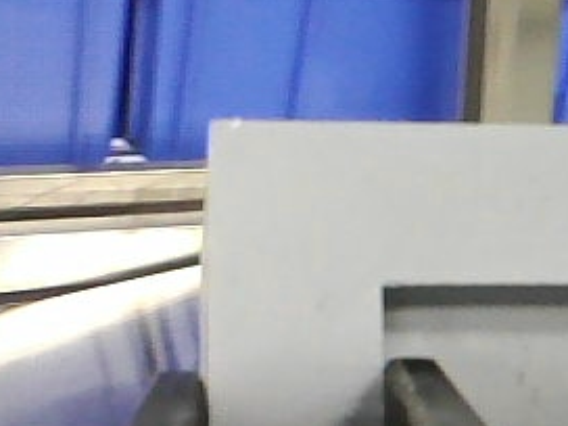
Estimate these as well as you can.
Input: Can you tell how far the spot at x=226, y=234 is from the camera? Answer in centimetres. No need to be exact. Digits only.
Output: 11
Input: Could you estimate how far the spot at x=337, y=138 is from the camera? Answer in centimetres. No need to be exact. Digits only.
Output: 12
Input: Does the spot at x=170, y=124 appear closer to the camera than the spot at x=95, y=303 in this picture?
Output: No.
